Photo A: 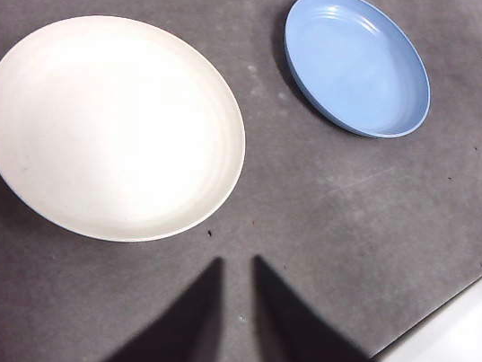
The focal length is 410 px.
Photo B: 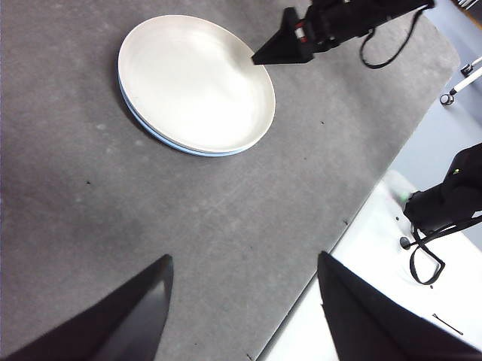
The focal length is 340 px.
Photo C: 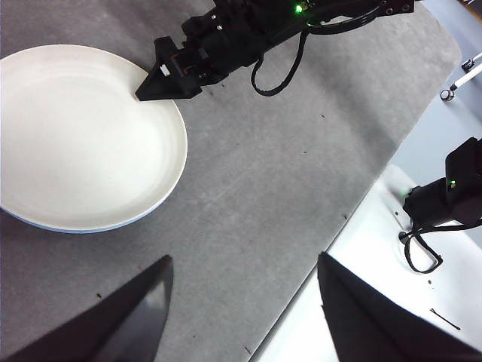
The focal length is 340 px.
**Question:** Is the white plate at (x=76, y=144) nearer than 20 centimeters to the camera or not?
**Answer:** No.

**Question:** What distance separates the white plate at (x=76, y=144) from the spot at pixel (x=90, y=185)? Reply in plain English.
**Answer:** About 4.5 centimeters, straight-line.

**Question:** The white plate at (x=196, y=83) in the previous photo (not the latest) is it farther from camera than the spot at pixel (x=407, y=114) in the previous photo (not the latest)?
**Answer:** No.

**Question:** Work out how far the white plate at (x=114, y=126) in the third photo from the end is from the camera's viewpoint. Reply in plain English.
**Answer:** Approximately 34.4 centimeters.

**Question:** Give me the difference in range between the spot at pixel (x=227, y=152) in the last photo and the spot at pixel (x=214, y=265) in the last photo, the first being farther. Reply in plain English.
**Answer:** Roughly 6.0 centimeters farther from the camera.

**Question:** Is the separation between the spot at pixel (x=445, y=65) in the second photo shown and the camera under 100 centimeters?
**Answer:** Yes.

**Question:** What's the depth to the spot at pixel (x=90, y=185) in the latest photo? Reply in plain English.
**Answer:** 32.7 centimeters or so.

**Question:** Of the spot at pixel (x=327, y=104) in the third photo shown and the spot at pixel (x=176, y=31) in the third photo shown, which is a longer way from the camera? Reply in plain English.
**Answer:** It's the spot at pixel (x=327, y=104) in the third photo shown.

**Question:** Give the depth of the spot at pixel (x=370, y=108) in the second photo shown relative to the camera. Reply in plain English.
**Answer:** Looks like 59.4 centimeters.

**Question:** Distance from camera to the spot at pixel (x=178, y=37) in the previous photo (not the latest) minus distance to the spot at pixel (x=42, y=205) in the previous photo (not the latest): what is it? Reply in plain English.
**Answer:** By about 14.0 centimeters.

